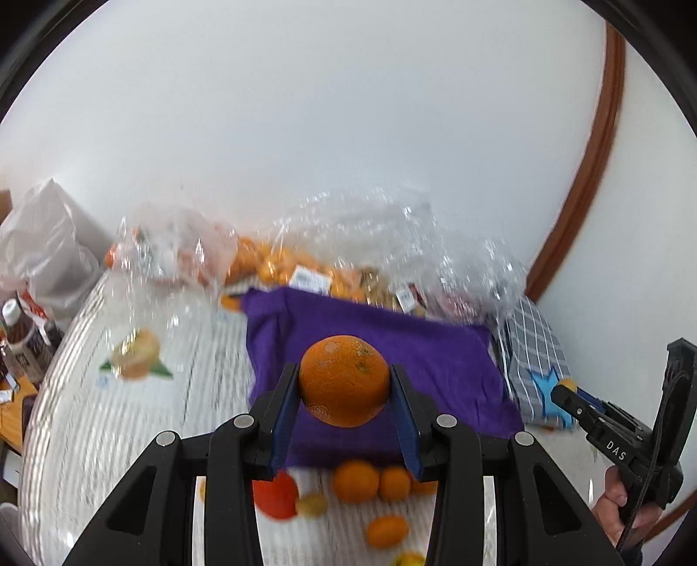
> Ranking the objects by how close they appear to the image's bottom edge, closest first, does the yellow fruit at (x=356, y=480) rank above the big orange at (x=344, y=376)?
Yes
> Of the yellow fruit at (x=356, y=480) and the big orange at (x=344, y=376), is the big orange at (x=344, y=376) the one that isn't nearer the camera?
No
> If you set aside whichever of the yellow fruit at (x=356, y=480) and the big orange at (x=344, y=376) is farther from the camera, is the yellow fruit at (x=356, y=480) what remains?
No
